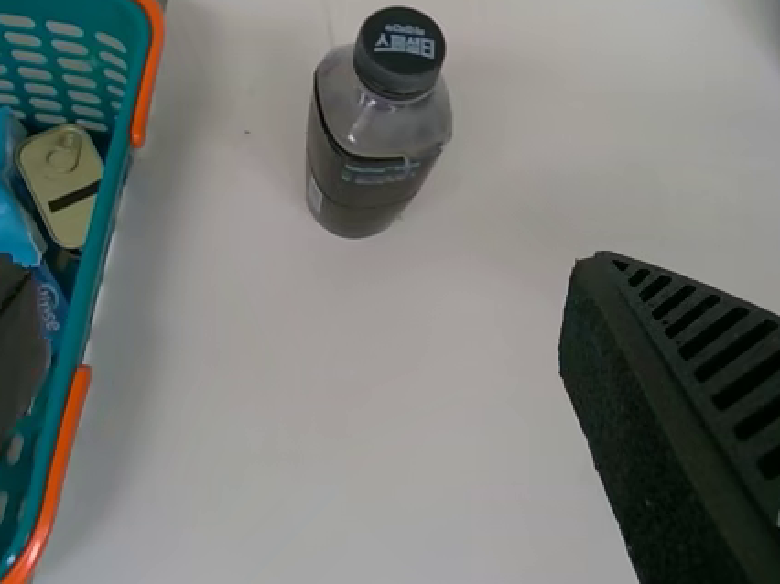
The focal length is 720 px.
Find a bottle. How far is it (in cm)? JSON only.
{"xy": [379, 130], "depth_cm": 33.4}
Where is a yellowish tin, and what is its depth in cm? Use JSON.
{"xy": [63, 183], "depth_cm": 53.4}
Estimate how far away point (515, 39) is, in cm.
53.0
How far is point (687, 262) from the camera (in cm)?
47.6
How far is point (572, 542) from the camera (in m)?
0.396
